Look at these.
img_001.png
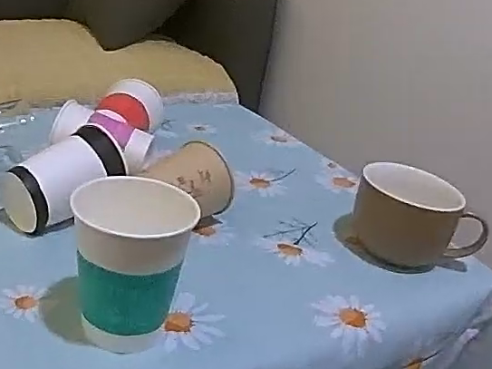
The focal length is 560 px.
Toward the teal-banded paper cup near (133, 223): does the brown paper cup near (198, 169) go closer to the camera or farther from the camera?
closer
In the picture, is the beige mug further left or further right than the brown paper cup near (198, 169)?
right
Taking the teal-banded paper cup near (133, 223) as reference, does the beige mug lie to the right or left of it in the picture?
right
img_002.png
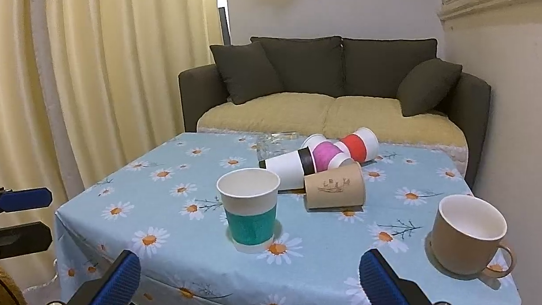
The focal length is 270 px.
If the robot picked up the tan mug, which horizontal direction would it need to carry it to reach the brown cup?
left
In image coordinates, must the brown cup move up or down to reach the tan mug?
down
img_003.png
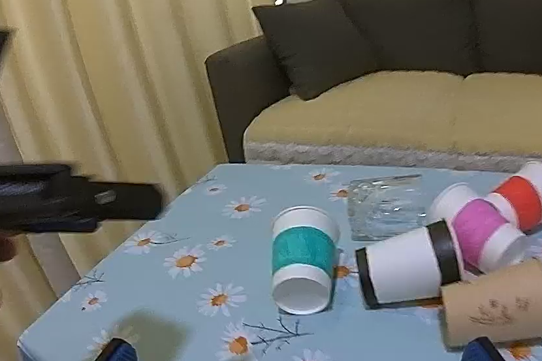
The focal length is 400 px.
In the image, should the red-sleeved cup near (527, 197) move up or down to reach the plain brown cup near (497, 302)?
down
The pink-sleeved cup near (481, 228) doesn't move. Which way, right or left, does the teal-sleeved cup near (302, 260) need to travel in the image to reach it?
right
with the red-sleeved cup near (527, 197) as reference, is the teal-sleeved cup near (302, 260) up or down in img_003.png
down
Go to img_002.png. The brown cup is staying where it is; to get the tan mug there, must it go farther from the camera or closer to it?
farther
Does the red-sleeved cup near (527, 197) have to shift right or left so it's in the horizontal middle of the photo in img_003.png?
left
